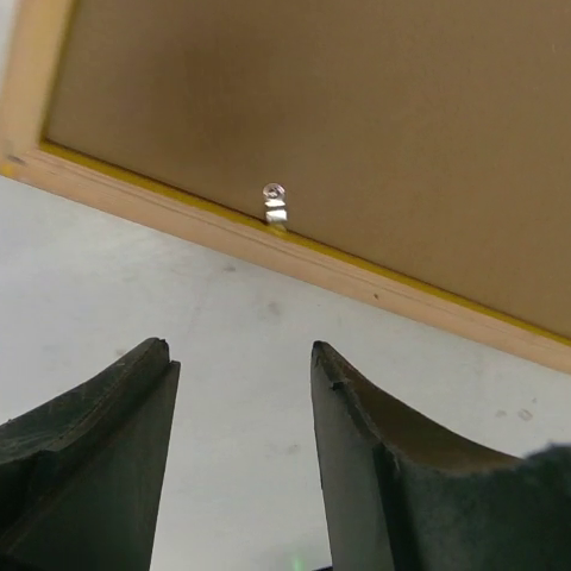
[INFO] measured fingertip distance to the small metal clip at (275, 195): 93 mm.
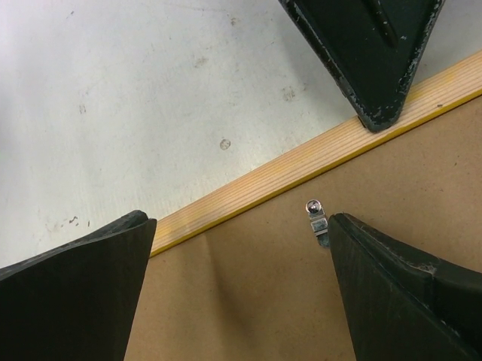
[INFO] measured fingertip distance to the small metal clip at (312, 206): 42 mm.
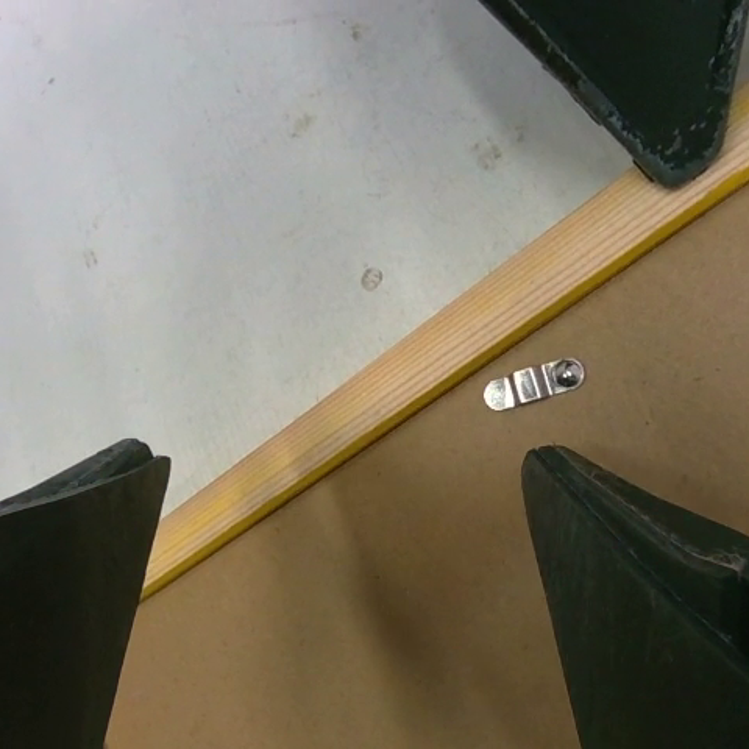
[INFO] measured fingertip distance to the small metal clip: 56 mm.
